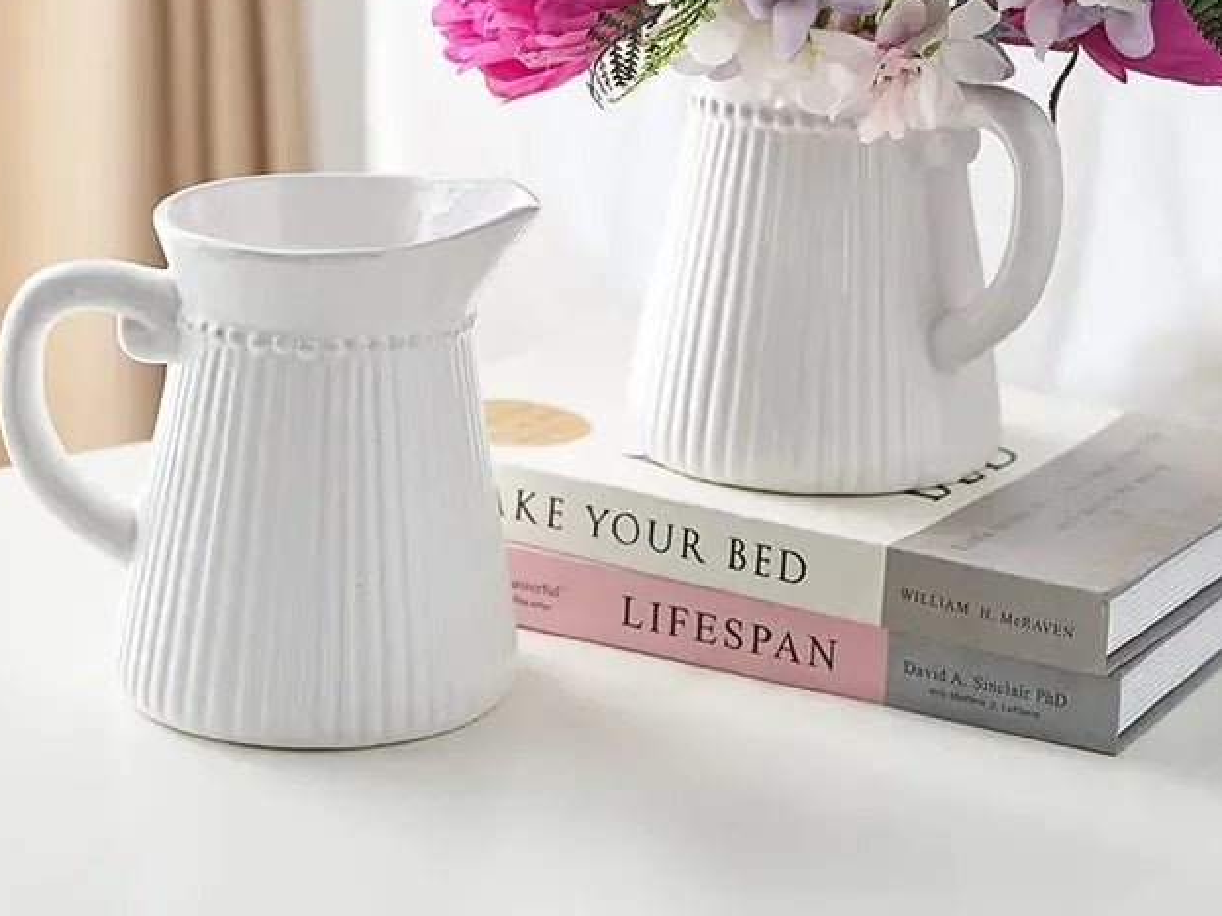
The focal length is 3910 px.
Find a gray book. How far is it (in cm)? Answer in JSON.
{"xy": [922, 552], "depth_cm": 125.5}
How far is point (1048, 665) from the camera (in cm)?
124.3
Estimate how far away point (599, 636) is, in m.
1.32
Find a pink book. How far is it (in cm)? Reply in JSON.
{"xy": [895, 656], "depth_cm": 127.0}
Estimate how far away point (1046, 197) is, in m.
1.31
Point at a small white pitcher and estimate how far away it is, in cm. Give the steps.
Pixel: (297, 458)
Edges: (277, 175), (320, 744)
Span in pixels = √((320 − 277)² + (744 − 175)²) = 571 px
Physical span ≈ 17.6 cm
Distance from the camera = focal length × physical span ÷ span in pixels = 3910 × 17.6 ÷ 571 = 120.5 cm
